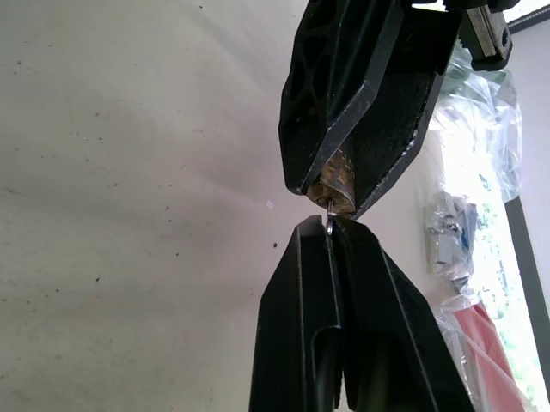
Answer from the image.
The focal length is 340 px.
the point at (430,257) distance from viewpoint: 40.0 cm.
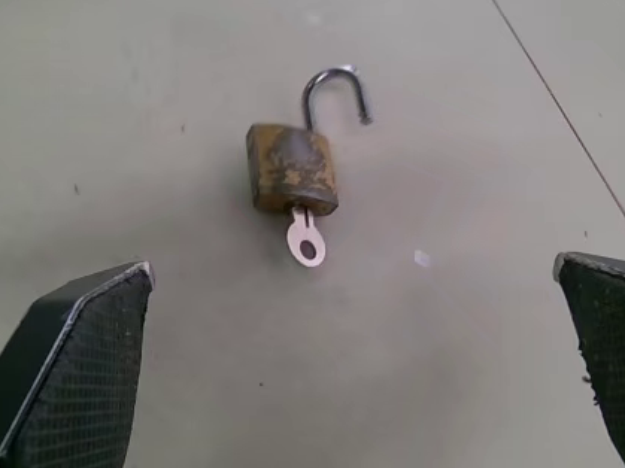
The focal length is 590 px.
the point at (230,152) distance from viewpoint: 16.9 cm.
